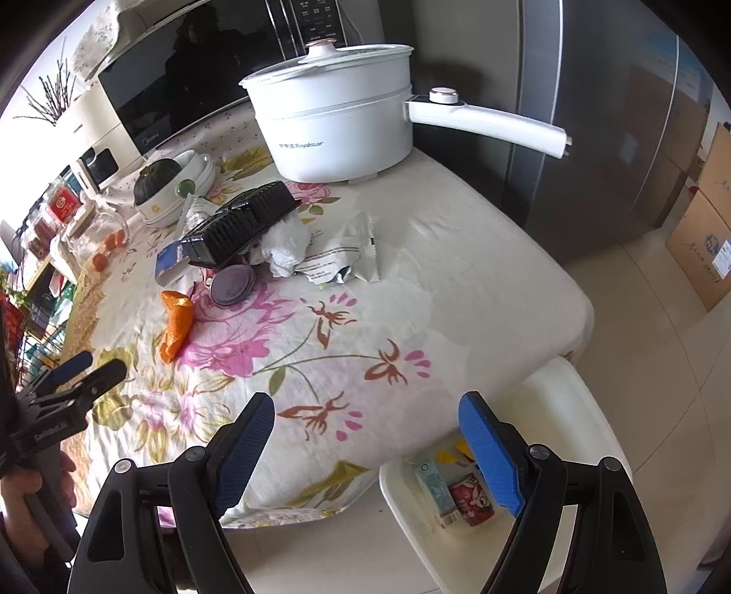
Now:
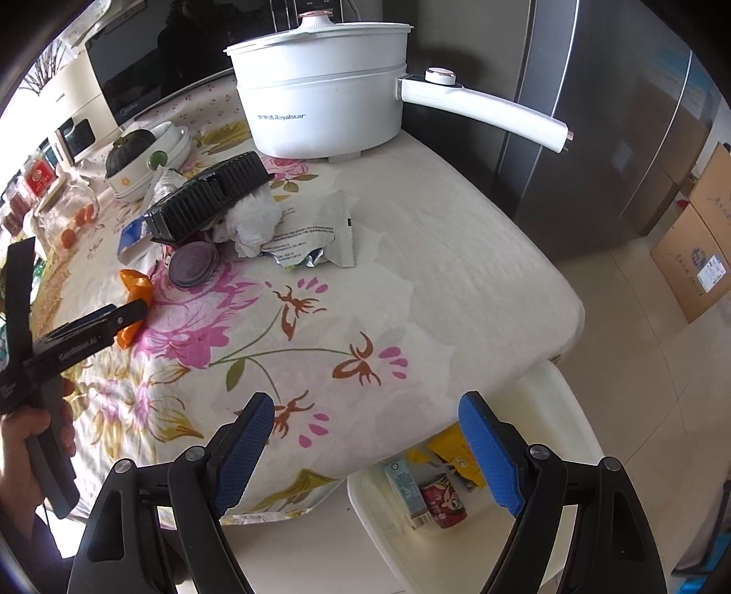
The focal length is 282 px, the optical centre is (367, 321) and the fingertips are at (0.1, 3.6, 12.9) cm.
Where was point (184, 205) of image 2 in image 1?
[222, 233]
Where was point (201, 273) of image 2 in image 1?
[240, 292]
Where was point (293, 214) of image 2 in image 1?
[321, 236]
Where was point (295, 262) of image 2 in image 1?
[326, 279]
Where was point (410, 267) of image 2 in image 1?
[429, 278]
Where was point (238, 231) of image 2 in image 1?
[272, 254]
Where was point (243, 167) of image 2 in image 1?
[273, 196]
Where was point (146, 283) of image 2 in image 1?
[188, 303]
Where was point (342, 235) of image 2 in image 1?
[367, 253]
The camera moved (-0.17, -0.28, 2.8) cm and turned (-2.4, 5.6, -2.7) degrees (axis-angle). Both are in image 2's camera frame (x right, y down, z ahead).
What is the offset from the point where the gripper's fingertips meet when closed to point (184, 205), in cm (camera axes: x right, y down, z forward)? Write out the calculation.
In image 1: (222, 233)
Lens distortion: too large to triangulate
Depth ≈ 16.7 cm
Right of the camera ≈ -13.8 cm
Down from the camera ≈ -8.7 cm
From the fingertips = (right, down, depth) − fingertips = (-13.8, -8.7, 16.7) − (0.1, 3.6, 12.9) = (-13.9, -12.3, 3.8) cm
Between the fingers? no
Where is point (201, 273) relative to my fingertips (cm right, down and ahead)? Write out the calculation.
In image 1: (240, 292)
Lens distortion: too large to triangulate
Depth ≈ 22.3 cm
Right of the camera ≈ -15.1 cm
Down from the camera ≈ -4.4 cm
From the fingertips = (right, down, depth) − fingertips = (-15.1, -4.4, 22.3) − (0.1, 3.6, 12.9) = (-15.2, -8.0, 9.4) cm
Between the fingers? no
